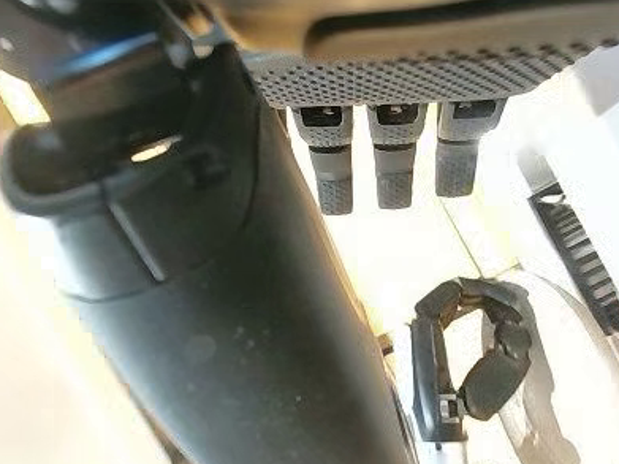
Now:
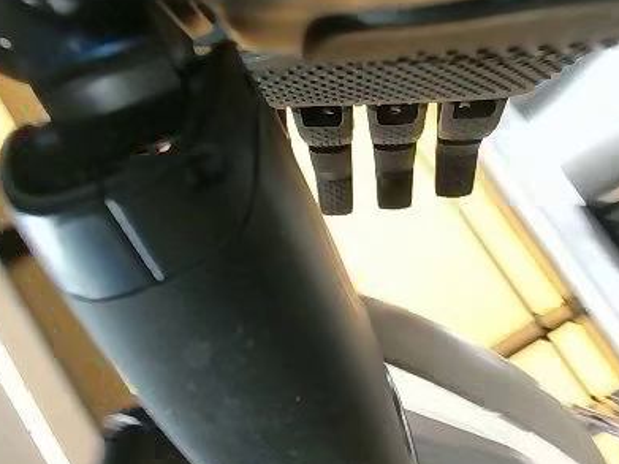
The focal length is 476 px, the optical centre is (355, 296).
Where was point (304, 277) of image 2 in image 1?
on the gripper
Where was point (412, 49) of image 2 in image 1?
on the gripper
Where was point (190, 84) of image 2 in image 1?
on the gripper
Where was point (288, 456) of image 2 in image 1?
on the gripper
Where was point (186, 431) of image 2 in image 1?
on the gripper
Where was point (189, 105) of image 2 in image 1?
on the gripper
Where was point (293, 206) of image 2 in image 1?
on the gripper
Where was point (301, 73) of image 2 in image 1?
on the gripper
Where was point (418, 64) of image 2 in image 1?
on the gripper
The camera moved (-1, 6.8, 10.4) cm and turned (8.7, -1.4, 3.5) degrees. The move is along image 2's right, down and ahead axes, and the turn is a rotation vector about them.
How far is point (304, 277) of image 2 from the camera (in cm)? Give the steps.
Same point in image 1: it moves with the camera, so can't triangulate
Depth ~ 6.7 cm
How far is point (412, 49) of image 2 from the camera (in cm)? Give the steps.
Same point in image 1: it moves with the camera, so can't triangulate
Depth ~ 6.2 cm
